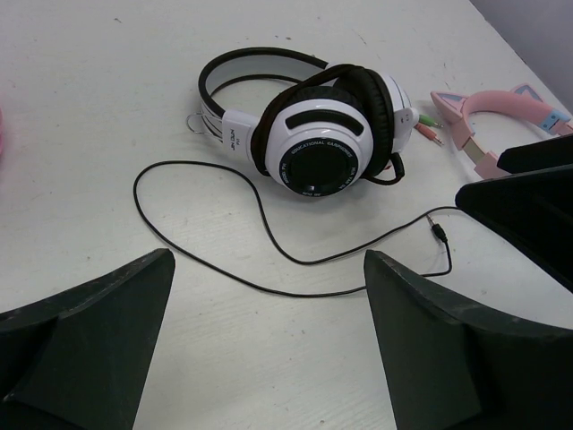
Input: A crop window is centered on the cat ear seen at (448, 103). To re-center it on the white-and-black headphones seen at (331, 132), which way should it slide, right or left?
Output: left
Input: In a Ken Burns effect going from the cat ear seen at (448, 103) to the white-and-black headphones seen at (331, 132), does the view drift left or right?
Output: left
